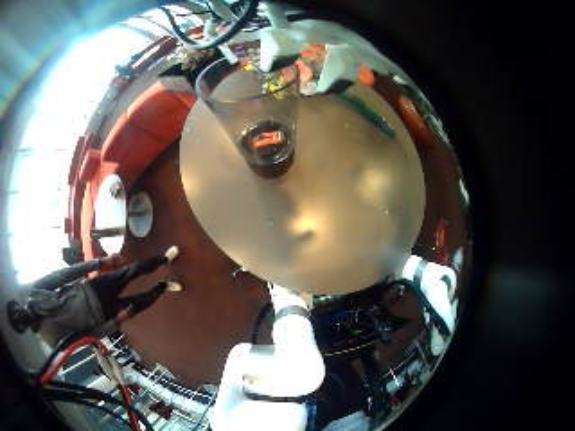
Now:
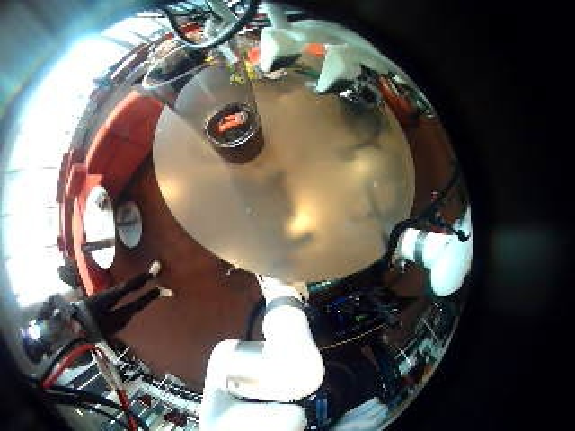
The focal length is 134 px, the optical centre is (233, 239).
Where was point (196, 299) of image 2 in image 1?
[199, 295]
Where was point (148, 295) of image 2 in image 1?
[152, 286]
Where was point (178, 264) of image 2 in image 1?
[186, 261]
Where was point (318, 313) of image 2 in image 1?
[319, 324]
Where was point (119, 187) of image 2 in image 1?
[134, 178]
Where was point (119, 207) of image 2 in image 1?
[132, 197]
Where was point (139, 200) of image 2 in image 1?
[152, 192]
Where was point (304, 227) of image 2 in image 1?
[319, 244]
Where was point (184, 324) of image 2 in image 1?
[184, 318]
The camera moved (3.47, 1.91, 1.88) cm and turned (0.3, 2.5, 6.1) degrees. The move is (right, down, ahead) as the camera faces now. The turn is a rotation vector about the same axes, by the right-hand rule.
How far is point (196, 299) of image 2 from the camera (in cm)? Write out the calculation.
Same point in image 1: (199, 295)
Lens distortion: small
Without the rotation = (199, 295) rotated by (-0.3, -2.5, -6.1) degrees = (199, 300)
Shift in x = 199 - 196 = 3 px, too small to triangulate
Depth by eye: about 136.3 cm
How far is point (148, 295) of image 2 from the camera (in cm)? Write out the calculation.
Same point in image 1: (152, 286)
Lens distortion: too large to triangulate
Depth by eye: about 120.2 cm
